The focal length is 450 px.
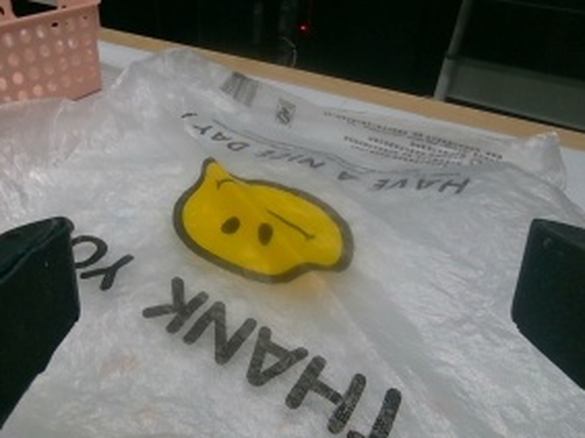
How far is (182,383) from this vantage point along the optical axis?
185 mm

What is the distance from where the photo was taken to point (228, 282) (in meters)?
0.23

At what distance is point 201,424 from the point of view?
0.17 metres

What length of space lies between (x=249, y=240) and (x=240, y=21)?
5.415ft

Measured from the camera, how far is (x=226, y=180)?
27.7cm

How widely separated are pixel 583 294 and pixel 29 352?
0.300 ft

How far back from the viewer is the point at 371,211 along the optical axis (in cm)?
27.1

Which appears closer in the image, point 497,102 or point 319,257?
point 319,257

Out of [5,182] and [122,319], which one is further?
[5,182]

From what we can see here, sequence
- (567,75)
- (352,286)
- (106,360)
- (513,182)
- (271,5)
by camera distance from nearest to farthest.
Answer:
(106,360), (352,286), (513,182), (567,75), (271,5)

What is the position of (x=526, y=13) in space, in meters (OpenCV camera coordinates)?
(0.720, -0.638, 1.443)

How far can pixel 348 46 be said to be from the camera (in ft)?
6.49

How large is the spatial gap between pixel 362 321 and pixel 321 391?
42 millimetres

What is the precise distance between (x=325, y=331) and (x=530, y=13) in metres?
1.58

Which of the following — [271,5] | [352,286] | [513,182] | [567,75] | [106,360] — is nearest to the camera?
[106,360]

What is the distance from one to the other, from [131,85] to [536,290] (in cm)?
33.0

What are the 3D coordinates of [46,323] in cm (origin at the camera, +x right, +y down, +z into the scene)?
(-4.2, 1.8, 7.3)

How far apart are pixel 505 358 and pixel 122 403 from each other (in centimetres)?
16.4

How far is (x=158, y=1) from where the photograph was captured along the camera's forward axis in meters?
1.46

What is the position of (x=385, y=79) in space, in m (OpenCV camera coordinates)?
(0.378, -0.574, 1.878)

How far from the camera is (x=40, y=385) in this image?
18.0cm

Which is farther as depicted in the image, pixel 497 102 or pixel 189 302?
pixel 497 102

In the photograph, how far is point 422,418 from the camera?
0.18 meters
